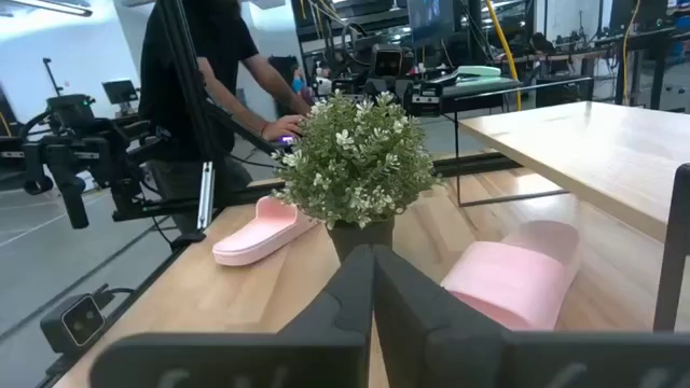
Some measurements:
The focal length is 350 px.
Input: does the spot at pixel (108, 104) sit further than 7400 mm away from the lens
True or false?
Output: false
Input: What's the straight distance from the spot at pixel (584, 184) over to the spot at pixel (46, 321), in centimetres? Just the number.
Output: 51.2
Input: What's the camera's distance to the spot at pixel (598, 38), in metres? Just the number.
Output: 4.276
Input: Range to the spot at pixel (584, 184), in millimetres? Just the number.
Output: 246
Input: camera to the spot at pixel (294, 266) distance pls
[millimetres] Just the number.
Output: 493
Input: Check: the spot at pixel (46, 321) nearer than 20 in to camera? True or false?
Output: true
